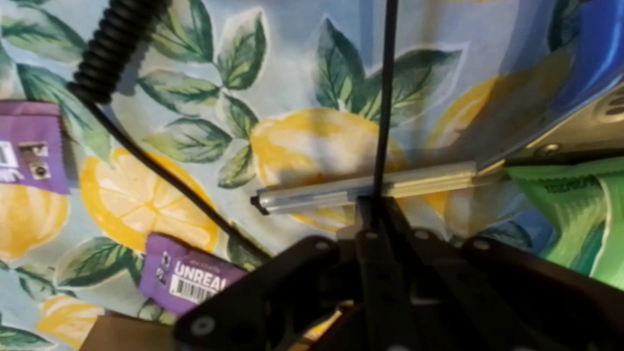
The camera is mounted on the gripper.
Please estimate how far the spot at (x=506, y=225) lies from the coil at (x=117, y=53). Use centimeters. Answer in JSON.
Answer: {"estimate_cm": 19.4}
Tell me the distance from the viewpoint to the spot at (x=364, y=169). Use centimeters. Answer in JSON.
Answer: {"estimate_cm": 16.8}
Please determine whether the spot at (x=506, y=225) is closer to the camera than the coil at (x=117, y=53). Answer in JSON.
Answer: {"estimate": false}
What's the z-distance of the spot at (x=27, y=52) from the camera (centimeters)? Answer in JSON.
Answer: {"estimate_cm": 15.9}
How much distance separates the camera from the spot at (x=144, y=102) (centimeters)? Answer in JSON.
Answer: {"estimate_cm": 16.4}
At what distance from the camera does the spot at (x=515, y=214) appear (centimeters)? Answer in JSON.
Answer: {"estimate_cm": 17.5}
